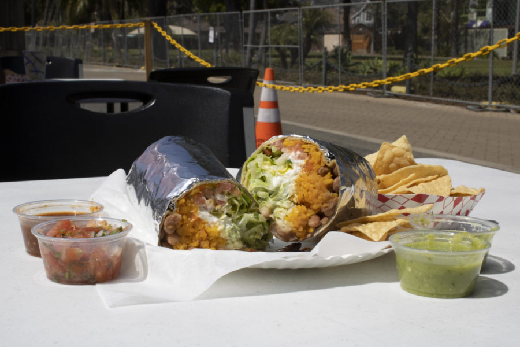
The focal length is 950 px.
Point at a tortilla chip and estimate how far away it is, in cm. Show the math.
Location: (388, 215)
Edge pixels: (336, 225), (432, 206)
Size in pixels = √((432 - 336)² + (225 - 206)²) = 98 px
Physical size ≈ 8.5 cm
Depth = focal length · physical size / size in pixels = 950 · 8.5 / 98 = 82.4 cm
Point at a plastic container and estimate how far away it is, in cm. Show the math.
Location: (438, 261)
Edge pixels: (395, 257), (481, 266)
Size in pixels = √((481 - 395)² + (266 - 257)²) = 86 px
Physical size ≈ 6.5 cm
Depth = focal length · physical size / size in pixels = 950 · 6.5 / 86 = 71.8 cm
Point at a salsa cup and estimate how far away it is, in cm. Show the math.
Location: (82, 251)
Edge pixels: (41, 254), (123, 249)
Size in pixels = √((123 - 41)² + (254 - 249)²) = 82 px
Physical size ≈ 6.4 cm
Depth = focal length · physical size / size in pixels = 950 · 6.4 / 82 = 74.1 cm
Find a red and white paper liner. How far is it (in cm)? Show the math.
Location: (426, 199)
Edge pixels: (377, 202), (476, 203)
Size in pixels = √((476 - 377)² + (203 - 202)²) = 99 px
Physical size ≈ 9.1 cm
Depth = focal length · physical size / size in pixels = 950 · 9.1 / 99 = 87.3 cm
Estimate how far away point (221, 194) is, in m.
0.765
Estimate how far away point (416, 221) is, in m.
0.805
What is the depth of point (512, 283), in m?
0.746
